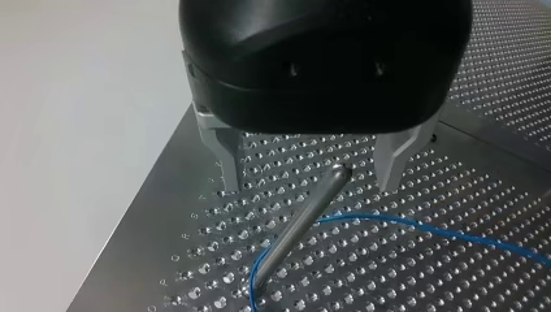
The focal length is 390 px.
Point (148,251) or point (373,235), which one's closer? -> Point (148,251).
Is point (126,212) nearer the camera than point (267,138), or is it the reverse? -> Point (126,212).
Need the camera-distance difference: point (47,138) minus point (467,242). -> -9.6 cm.
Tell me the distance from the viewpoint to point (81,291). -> 26.5 cm.
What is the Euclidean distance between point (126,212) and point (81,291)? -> 6.6 cm.
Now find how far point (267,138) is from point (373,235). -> 14.4 cm.
